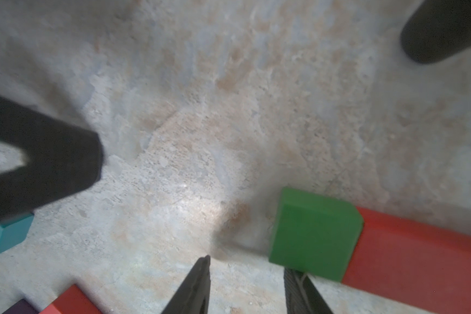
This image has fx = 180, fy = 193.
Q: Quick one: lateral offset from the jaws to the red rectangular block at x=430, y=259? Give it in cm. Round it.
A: Right: 7 cm
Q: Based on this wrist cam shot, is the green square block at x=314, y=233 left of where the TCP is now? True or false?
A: False
